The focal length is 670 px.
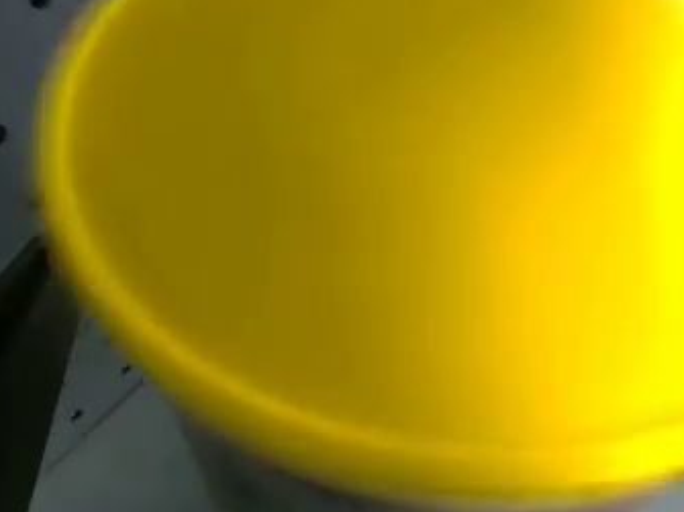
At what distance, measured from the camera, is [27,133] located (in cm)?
18.8

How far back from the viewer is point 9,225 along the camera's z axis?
0.199 m

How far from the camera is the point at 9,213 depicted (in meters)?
0.197

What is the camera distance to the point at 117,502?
0.796ft

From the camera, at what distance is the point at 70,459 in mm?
253

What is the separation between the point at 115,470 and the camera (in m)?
0.251
